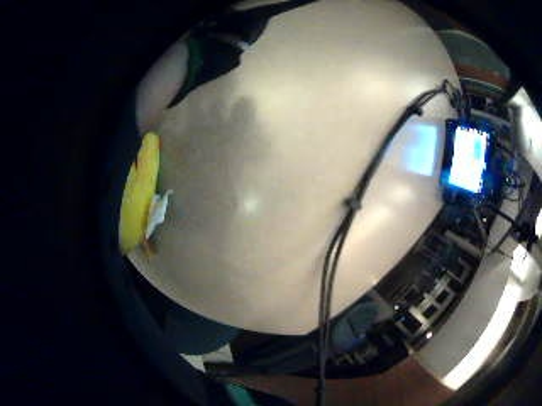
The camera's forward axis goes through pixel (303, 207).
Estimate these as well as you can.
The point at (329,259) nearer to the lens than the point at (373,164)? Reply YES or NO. NO
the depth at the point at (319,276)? 13.1 centimetres, roughly.
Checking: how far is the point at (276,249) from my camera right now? Roughly 9.8 centimetres from the viewpoint.
